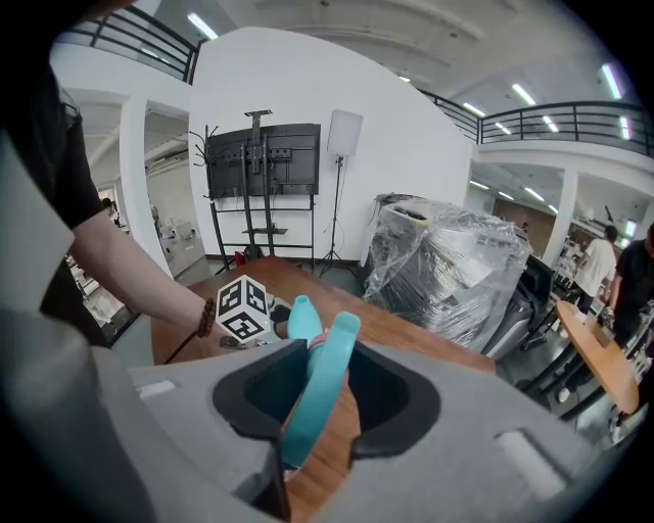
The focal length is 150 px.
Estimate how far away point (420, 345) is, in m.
0.342
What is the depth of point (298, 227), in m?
1.650
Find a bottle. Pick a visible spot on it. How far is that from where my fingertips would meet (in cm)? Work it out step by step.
Where the fingertips would meet: pixel (319, 335), depth ≈ 10.7 cm
Bottle: pixel (305, 316), depth ≈ 27.7 cm
Forward = object depth - fingertip depth = 27.7 - 10.7 = 17.0 cm
Right of the fingertips ≈ -3.7 cm
Down from the fingertips ≈ 4.6 cm
Straight-line distance = sqrt(forward^2 + right^2 + down^2) = sqrt(17.0^2 + (-3.7)^2 + 4.6^2) = 18.0 cm
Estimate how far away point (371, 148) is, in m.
1.336
